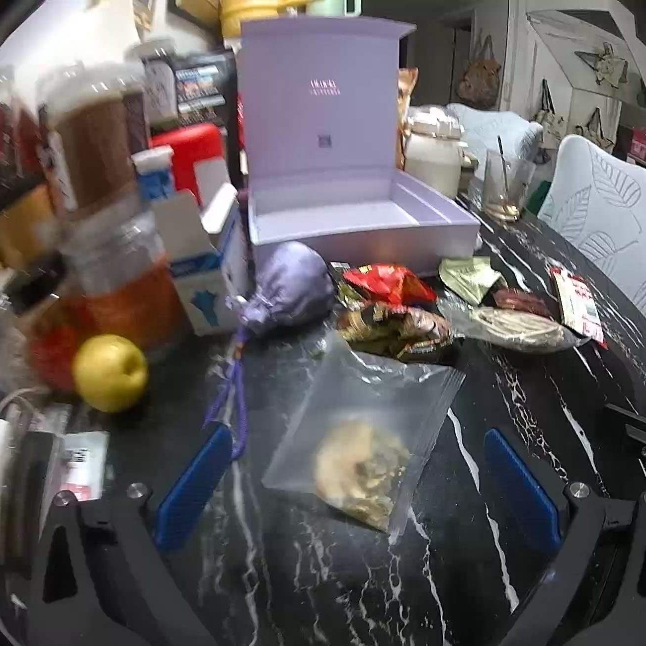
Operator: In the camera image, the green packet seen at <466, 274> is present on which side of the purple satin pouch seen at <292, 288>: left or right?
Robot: Right
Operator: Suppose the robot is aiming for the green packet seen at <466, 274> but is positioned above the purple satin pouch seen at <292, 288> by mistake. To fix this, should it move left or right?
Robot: Right
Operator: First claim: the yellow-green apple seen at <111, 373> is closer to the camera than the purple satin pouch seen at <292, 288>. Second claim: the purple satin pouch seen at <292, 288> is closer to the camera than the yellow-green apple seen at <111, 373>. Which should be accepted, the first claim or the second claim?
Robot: The first claim
